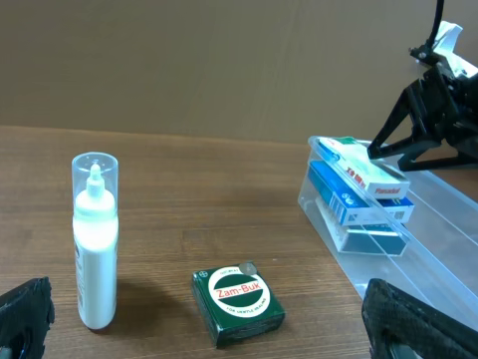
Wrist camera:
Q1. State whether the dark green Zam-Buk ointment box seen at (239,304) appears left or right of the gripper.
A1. Right.

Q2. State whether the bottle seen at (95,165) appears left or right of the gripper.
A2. Left.

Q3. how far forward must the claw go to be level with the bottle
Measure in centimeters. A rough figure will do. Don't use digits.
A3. Twelve centimetres.

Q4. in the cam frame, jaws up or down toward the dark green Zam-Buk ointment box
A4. Down.

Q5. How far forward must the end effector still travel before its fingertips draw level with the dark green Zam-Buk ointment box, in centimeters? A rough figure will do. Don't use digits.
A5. Thirteen centimetres.

